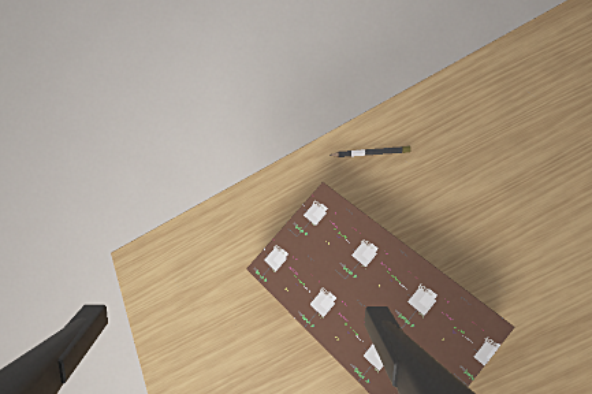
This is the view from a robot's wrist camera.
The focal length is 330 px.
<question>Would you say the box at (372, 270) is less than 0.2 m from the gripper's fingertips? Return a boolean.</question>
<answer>false</answer>
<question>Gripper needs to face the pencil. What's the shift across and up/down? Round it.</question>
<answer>right 0.17 m; up 0.02 m</answer>
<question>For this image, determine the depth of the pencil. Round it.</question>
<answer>0.49 m</answer>
